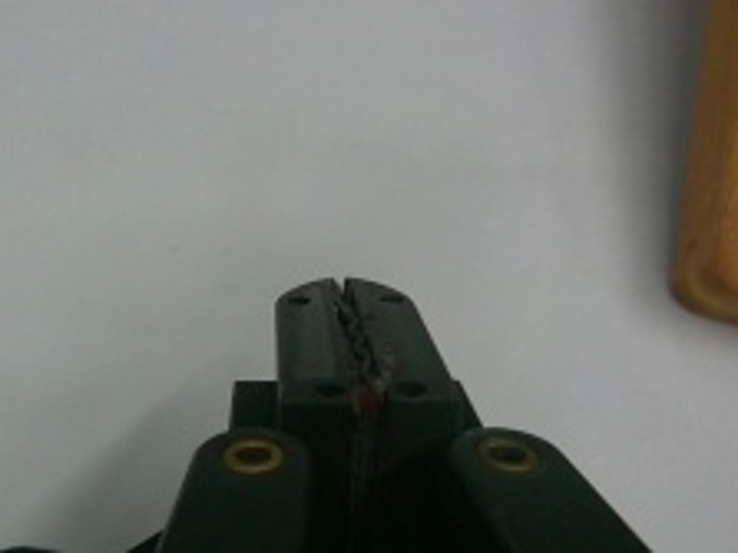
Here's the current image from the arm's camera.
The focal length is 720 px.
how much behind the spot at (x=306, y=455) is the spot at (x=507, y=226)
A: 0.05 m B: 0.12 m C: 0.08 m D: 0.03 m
B
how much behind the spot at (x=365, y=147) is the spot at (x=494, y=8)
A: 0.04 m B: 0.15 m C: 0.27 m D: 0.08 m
A
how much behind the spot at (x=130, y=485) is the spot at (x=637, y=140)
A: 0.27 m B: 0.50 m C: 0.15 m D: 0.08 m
D
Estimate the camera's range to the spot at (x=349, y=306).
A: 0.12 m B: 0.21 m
A
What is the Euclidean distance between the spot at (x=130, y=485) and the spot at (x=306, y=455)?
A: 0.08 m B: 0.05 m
A
